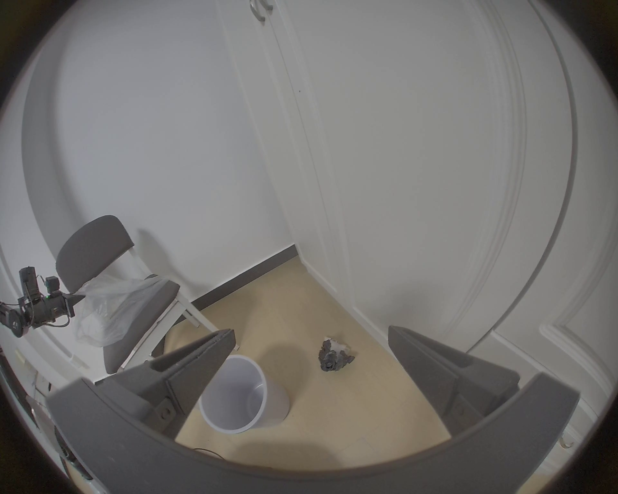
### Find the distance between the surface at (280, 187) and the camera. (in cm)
The surface at (280, 187) sits about 64 cm away.

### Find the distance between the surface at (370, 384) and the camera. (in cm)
The surface at (370, 384) sits about 45 cm away.

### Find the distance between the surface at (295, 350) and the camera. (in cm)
The surface at (295, 350) sits about 64 cm away.

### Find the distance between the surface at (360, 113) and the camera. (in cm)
The surface at (360, 113) sits about 18 cm away.

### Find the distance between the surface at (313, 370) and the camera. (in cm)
The surface at (313, 370) sits about 55 cm away.

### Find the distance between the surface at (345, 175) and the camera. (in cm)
The surface at (345, 175) sits about 28 cm away.

